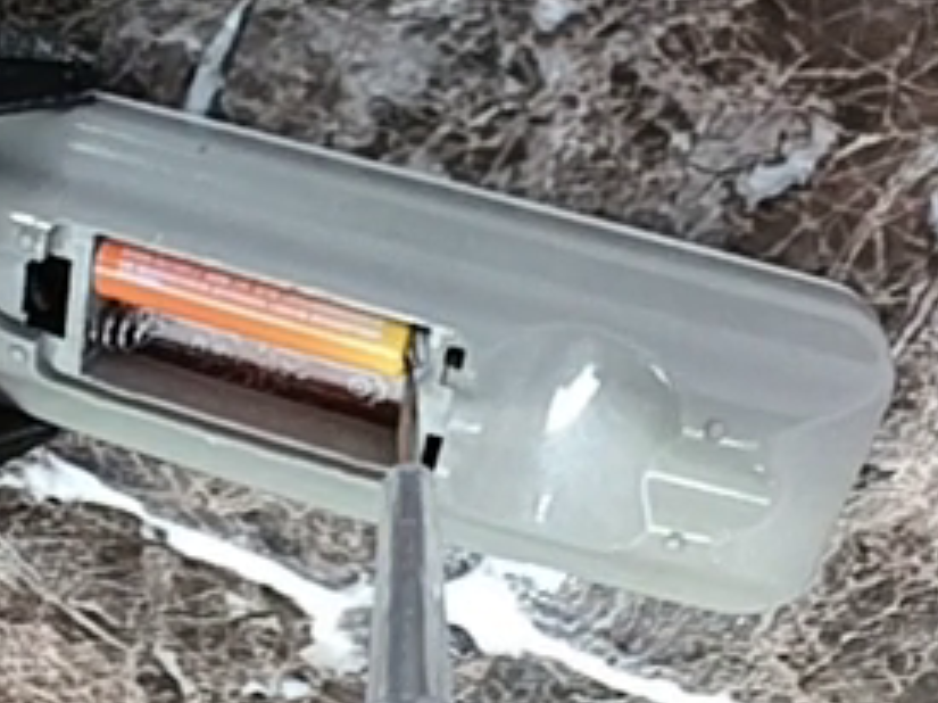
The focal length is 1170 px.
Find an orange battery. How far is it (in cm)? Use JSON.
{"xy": [144, 278], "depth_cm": 14.9}
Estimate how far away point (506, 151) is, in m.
0.157
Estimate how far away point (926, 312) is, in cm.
15.2
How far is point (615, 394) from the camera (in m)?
0.141
